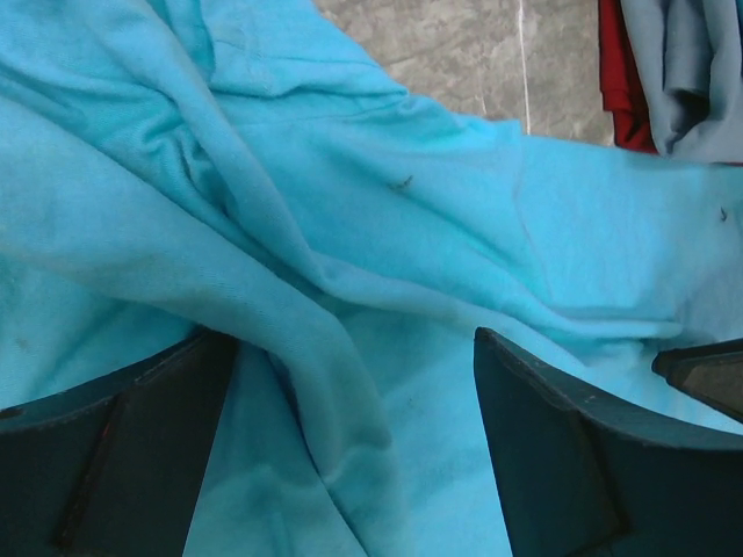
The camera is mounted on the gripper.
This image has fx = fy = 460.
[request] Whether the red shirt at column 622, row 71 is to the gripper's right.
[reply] Yes
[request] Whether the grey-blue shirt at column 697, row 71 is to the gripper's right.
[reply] Yes
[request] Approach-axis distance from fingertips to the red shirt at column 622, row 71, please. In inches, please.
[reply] 7.1 in
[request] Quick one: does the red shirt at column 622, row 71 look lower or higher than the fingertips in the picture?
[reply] Higher
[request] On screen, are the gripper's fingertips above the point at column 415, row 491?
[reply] Yes
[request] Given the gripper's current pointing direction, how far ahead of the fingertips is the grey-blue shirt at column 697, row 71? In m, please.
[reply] 0.159 m
